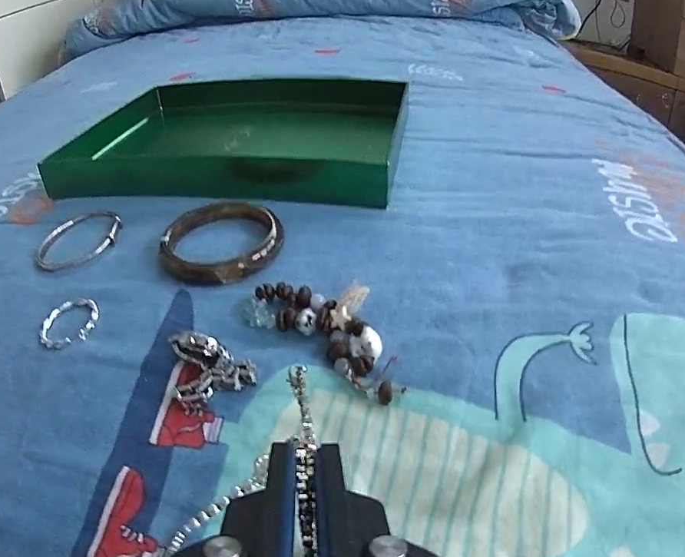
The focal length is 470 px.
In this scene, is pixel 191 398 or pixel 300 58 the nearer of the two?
pixel 191 398

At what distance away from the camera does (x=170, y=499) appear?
0.165m

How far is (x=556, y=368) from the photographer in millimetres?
206

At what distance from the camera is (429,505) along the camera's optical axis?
0.161 meters

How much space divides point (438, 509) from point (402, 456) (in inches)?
1.07

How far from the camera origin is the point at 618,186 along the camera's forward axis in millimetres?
360

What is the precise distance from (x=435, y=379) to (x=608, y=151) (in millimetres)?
367

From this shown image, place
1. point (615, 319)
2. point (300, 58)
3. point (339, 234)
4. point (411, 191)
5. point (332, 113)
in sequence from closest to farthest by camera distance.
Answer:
point (615, 319), point (339, 234), point (411, 191), point (332, 113), point (300, 58)

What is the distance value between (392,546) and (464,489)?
0.347ft

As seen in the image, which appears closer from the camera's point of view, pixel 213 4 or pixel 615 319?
pixel 615 319

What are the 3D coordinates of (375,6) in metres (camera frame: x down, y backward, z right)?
(-0.765, -1.164, 0.106)

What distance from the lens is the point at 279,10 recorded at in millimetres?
1191

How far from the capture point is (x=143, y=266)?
27.5 cm

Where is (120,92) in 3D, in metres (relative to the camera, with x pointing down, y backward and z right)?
(-0.308, -0.657, -0.346)

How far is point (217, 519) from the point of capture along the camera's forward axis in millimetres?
159

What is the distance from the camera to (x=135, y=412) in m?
0.195

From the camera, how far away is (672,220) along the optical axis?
12.51 inches

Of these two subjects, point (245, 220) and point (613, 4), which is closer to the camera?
point (245, 220)

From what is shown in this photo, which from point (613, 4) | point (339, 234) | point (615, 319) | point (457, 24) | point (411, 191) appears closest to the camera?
point (615, 319)

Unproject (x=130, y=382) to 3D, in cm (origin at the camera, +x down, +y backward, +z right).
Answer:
(4.9, -20.7, -10.2)

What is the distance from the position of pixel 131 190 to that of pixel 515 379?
30.8 centimetres

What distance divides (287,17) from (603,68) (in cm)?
101.9

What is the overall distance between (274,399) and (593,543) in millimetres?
150
